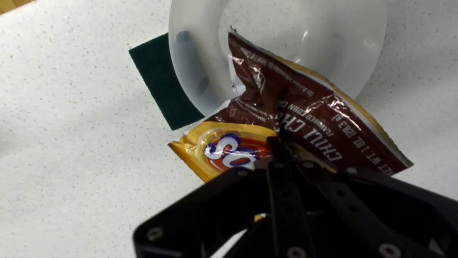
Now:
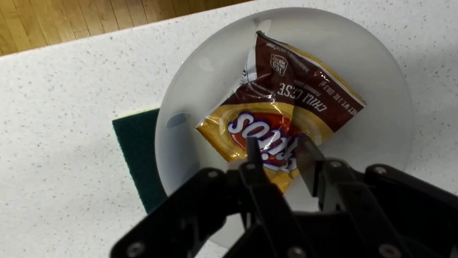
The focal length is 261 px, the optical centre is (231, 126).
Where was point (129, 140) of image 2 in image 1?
[146, 66]
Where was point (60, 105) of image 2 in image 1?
[81, 44]
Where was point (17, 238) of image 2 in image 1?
[70, 167]
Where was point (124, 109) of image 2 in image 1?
[136, 40]
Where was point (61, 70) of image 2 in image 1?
[76, 11]
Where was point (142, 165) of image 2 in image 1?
[161, 87]
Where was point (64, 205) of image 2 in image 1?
[102, 134]
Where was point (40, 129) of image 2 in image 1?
[69, 69]
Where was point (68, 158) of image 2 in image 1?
[97, 91]
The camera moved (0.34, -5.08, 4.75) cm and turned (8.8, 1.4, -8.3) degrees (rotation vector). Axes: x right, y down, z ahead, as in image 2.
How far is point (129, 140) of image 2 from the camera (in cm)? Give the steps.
Match in image 1: (146, 66)
Lens distortion: small
With the camera's turn undone = (146, 66) rotated by (-8.8, -1.4, 8.3) degrees = (148, 95)
Parallax in y = 95 - 140 = -45 px
Pixels from centre = 95 - 126 = -31 px
Depth = (focal length * move down - pixels from centre * move ahead) / parallax = (261 * (-5.08) - (-31) * 4.75) / (-45) = (-1325.88 - (-147.25)) / (-45) = -1178.63 / (-45) = 26.2 cm
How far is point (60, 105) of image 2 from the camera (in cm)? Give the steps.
Match in image 1: (81, 44)
Lens distortion: small
With the camera's turn undone = (81, 44) rotated by (-8.8, -1.4, 8.3) degrees = (89, 65)
Parallax in y = 65 - 105 = -40 px
Pixels from centre = 65 - 126 = -61 px
Depth = (focal length * move down - pixels from centre * move ahead) / parallax = (261 * (-5.08) - (-61) * 4.75) / (-40) = (-1325.88 - (-289.75)) / (-40) = -1036.13 / (-40) = 25.9 cm
